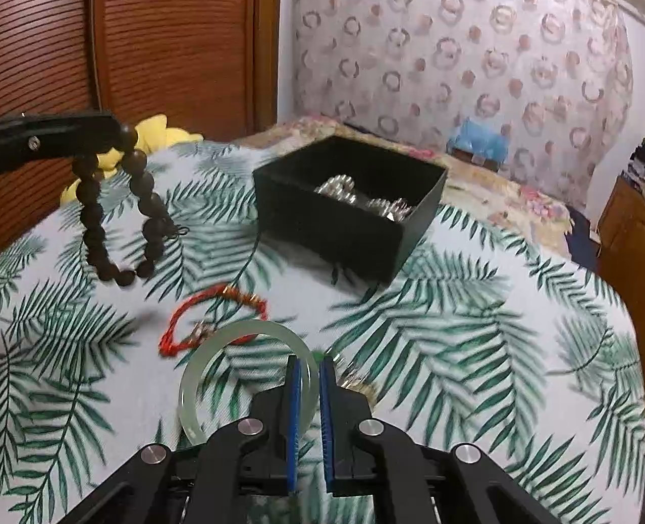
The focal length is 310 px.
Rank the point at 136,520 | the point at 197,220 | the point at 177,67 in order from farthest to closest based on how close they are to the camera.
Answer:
the point at 177,67
the point at 197,220
the point at 136,520

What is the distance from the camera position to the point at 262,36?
1132 mm

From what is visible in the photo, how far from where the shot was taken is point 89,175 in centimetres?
10.8

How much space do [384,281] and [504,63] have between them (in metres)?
1.986

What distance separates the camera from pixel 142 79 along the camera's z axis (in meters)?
0.766

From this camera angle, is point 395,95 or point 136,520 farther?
point 395,95

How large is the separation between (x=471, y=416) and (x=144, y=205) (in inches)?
8.30

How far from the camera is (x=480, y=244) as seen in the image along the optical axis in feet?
0.906

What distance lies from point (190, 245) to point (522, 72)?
2.054 metres

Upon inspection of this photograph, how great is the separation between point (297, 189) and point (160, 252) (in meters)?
0.105

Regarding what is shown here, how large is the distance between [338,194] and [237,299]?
13.0cm

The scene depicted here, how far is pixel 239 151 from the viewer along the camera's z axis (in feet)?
1.384

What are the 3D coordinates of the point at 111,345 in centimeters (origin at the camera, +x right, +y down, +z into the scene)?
(-14.2, 5.3, 16.9)

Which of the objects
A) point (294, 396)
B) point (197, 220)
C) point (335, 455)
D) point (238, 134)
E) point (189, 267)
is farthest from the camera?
point (238, 134)

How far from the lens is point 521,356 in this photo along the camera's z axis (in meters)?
0.179

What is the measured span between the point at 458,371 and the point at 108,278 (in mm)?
212

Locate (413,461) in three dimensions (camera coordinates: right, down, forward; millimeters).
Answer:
(23, 47, 61)

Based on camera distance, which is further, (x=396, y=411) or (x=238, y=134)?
(x=238, y=134)

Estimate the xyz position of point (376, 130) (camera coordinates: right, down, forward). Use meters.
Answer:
(0.383, -0.924, 2.029)

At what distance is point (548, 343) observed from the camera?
18.7 centimetres

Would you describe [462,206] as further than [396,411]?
Yes

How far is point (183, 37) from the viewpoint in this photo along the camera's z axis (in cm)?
81.4

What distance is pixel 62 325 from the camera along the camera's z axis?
0.573 ft
